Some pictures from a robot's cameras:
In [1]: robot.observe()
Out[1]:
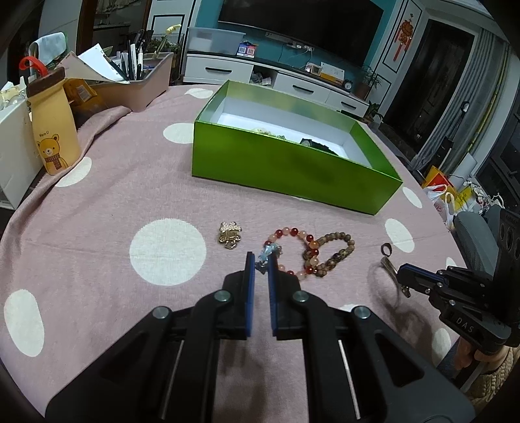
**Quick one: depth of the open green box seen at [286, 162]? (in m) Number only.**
0.214

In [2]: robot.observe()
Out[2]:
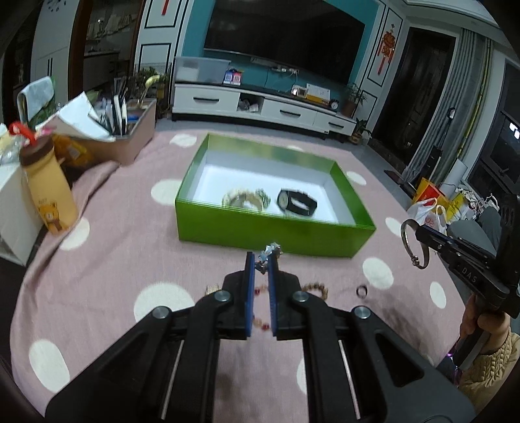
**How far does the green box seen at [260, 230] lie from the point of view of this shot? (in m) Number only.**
0.243

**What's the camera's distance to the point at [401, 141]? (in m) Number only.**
2.410

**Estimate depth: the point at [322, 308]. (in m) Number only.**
0.071

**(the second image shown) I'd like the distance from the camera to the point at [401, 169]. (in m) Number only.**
2.170

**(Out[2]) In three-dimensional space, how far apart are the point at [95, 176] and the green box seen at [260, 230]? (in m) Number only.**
0.314

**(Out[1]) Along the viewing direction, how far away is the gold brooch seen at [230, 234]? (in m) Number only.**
0.180

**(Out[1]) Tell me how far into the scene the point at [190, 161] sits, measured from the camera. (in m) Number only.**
0.248

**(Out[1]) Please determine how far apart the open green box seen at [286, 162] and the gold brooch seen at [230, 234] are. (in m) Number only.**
0.099

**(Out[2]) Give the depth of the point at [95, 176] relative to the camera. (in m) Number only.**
0.271

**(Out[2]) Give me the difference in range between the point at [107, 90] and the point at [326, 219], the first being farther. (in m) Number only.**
1.827

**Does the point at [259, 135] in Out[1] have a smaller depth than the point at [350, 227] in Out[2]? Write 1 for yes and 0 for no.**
1

